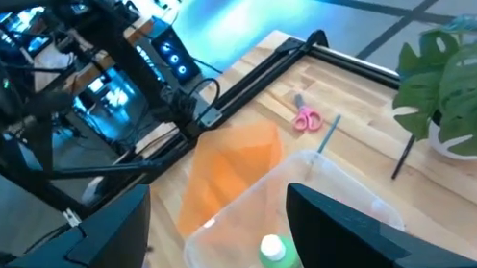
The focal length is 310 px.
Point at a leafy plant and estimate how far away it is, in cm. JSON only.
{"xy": [452, 77], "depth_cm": 35.4}
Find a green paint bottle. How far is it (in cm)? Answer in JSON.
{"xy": [279, 256], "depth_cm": 39.1}
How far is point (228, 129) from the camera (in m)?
0.727
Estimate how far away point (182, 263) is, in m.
0.642
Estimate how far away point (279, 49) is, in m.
0.877
